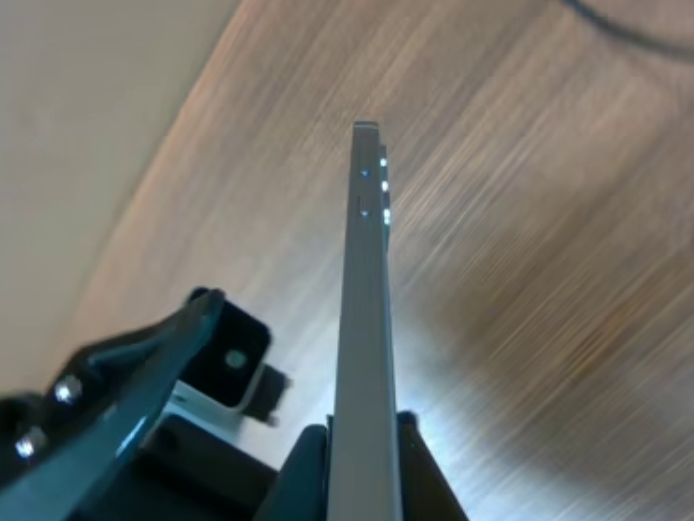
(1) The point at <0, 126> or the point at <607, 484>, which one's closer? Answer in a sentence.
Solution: The point at <607, 484> is closest.
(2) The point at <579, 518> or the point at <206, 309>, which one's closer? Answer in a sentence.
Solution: The point at <206, 309> is closest.
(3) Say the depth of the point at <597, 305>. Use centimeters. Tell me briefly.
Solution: Roughly 31.4 centimeters.
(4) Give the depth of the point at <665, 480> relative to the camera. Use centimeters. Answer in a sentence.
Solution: I'd estimate 29.4 centimeters.
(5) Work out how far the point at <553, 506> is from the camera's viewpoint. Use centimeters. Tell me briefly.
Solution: Roughly 32.9 centimeters.
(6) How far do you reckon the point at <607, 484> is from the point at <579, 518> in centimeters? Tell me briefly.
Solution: 2.5 centimeters or so.
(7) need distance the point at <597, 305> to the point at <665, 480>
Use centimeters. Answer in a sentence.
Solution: It comes to 8.9 centimeters.
